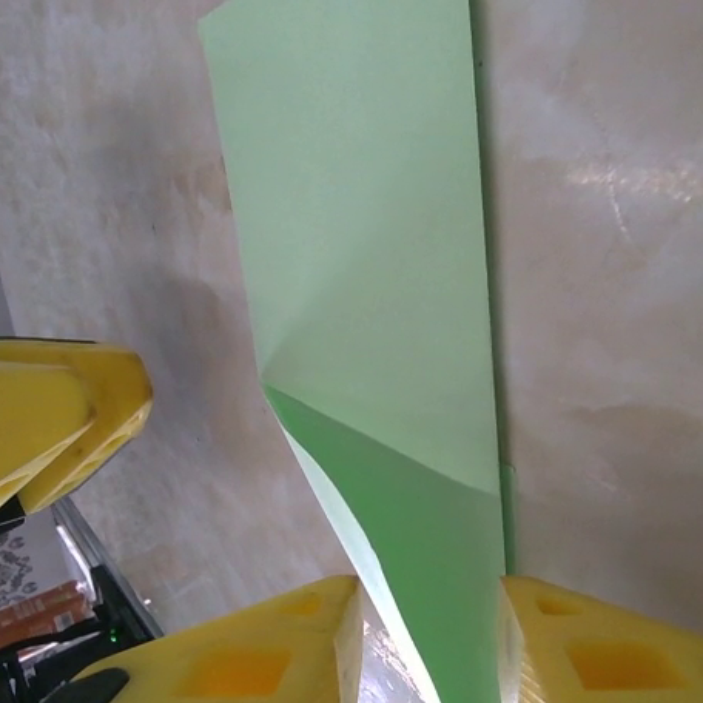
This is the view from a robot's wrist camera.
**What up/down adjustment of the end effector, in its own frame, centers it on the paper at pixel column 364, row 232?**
up 4.4 centimeters

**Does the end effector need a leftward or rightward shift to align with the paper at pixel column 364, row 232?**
left

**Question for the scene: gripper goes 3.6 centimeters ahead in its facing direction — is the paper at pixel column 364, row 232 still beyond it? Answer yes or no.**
yes

